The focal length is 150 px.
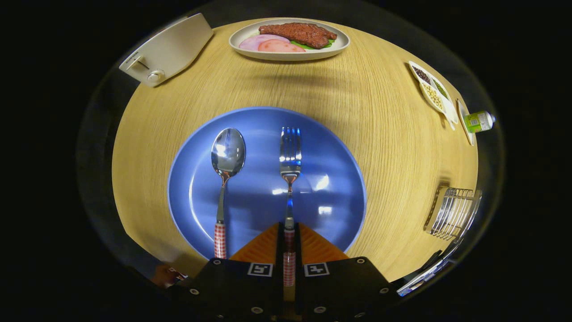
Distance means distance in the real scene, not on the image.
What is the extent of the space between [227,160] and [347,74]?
0.664 ft

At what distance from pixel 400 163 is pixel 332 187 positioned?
0.107 meters

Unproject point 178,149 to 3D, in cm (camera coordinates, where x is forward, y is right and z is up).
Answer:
(15.7, -15.3, 2.8)

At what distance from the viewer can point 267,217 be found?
14.9 cm

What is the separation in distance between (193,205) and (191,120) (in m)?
0.128

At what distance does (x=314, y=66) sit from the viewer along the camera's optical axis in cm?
15.6

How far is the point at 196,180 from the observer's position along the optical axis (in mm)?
143

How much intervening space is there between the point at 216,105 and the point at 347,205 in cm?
20.7

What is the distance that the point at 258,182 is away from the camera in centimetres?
14.9

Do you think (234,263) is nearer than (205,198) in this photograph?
Yes

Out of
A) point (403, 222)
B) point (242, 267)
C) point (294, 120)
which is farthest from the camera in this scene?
point (403, 222)

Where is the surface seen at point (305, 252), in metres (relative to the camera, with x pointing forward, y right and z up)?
(0.087, 0.012, -0.069)

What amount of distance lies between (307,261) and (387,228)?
5.89 inches

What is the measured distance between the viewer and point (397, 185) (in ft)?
0.499

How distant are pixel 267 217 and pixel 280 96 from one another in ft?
0.525

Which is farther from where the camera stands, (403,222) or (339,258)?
(403,222)

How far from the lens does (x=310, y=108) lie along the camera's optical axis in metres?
0.155

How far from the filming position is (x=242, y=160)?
14.4 cm

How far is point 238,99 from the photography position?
15.7cm

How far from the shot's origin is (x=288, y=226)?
0.409 ft

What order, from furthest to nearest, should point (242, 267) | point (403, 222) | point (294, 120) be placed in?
point (403, 222)
point (294, 120)
point (242, 267)

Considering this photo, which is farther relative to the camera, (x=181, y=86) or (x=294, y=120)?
(x=181, y=86)

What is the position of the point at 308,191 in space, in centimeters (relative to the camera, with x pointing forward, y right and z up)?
(14.7, 1.9, -2.9)
